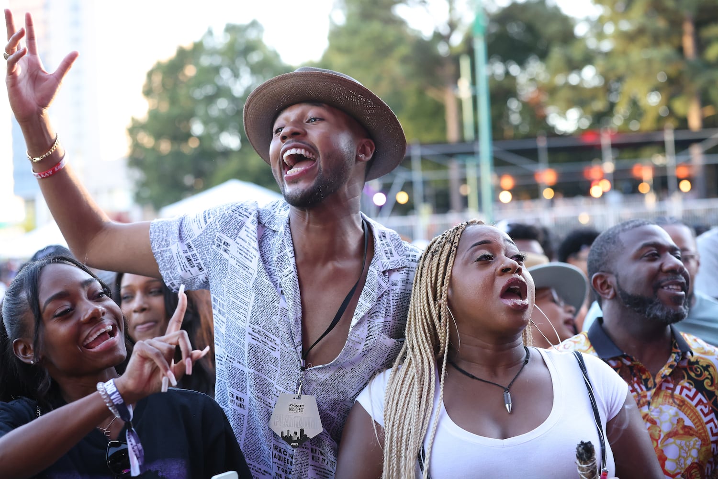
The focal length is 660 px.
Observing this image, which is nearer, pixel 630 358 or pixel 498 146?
pixel 630 358

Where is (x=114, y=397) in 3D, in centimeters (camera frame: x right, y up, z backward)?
(-69, -45, -188)

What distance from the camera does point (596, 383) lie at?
2.42m

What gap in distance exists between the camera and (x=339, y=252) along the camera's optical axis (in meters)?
2.84

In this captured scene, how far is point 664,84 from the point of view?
880 inches

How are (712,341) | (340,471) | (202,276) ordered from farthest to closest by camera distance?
1. (712,341)
2. (202,276)
3. (340,471)

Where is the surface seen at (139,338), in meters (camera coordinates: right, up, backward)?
(-1.30, -0.58, -3.92)

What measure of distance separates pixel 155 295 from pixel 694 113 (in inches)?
885

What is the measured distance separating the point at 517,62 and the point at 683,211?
12.7 meters

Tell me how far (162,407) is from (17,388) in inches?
20.5

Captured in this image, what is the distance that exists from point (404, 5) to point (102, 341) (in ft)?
83.3

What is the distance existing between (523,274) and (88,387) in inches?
64.9

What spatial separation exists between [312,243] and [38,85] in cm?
120

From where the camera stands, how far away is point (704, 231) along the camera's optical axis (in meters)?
6.98

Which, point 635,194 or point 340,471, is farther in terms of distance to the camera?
point 635,194

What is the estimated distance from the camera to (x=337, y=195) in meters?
2.82

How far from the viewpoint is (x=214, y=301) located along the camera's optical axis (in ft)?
9.27

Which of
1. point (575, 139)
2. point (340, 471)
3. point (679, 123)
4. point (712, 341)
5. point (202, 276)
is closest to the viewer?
point (340, 471)

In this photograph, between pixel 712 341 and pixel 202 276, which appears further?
pixel 712 341

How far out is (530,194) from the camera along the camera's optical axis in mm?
26578

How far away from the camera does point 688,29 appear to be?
21984mm

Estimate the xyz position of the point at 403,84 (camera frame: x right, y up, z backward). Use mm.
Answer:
(1759, 6086, -26078)

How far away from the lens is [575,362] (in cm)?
250
